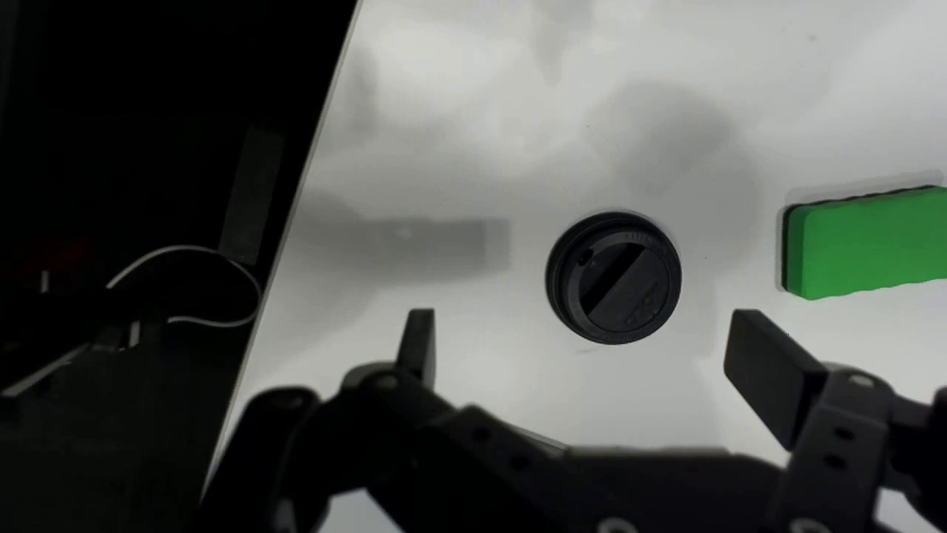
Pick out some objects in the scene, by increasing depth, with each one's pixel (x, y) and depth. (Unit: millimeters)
1. black plastic cup lid: [612, 277], 302 mm
2. green whiteboard eraser: [848, 246], 316 mm

